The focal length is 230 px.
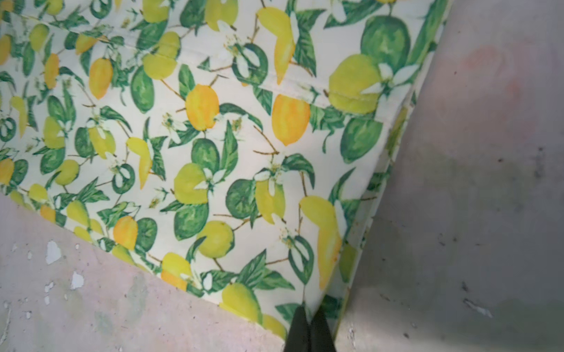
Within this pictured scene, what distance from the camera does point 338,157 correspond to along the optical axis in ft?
0.363

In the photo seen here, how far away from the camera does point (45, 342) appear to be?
21.1 centimetres

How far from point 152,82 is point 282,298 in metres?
0.141

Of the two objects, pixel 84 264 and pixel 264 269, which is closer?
pixel 264 269

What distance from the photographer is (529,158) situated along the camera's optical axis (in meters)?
0.090

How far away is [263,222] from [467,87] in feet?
0.372

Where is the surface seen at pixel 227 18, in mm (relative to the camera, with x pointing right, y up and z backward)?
(-30, 81, -135)

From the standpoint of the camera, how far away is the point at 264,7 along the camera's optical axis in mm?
126

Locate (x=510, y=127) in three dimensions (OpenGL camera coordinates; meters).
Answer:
(0.099, 0.020, -0.093)

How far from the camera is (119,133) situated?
0.545 feet

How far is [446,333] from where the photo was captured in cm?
10.0

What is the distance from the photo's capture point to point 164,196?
0.151 meters

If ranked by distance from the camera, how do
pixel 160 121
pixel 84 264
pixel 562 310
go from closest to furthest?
pixel 562 310
pixel 160 121
pixel 84 264

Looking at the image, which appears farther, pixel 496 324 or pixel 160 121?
pixel 160 121

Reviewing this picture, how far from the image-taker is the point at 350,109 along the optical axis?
109 mm

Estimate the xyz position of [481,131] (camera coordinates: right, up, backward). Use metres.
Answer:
(0.089, 0.019, -0.097)

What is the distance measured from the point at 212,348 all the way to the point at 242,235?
76 millimetres

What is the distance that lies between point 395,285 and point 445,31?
11.4 centimetres

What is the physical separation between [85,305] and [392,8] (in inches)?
10.79

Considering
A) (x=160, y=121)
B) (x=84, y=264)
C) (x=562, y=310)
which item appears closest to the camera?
(x=562, y=310)

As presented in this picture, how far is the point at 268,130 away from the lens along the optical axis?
4.87 inches

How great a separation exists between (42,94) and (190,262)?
6.94 inches

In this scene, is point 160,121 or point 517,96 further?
point 160,121
